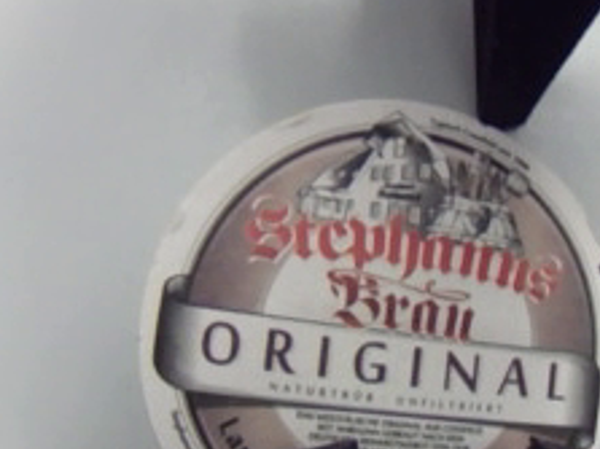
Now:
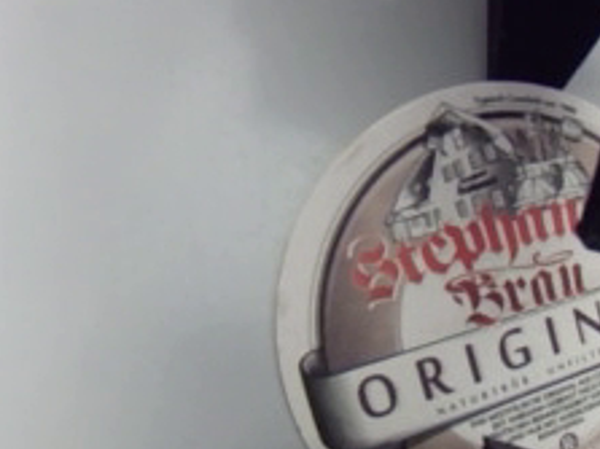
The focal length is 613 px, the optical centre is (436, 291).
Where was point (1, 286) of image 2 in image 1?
out of view
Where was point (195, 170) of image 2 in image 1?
[147, 128]
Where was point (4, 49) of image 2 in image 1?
out of view
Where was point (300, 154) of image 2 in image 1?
[247, 114]
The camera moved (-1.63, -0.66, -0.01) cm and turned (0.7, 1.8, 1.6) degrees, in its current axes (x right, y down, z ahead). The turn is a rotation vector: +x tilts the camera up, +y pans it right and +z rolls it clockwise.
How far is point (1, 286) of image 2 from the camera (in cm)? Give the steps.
Same point in image 1: out of view, so can't triangulate
Depth ≈ 9.5 cm
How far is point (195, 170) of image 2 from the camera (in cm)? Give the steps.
Same point in image 1: (147, 128)
Lens distortion: too large to triangulate
Depth ≈ 11.0 cm
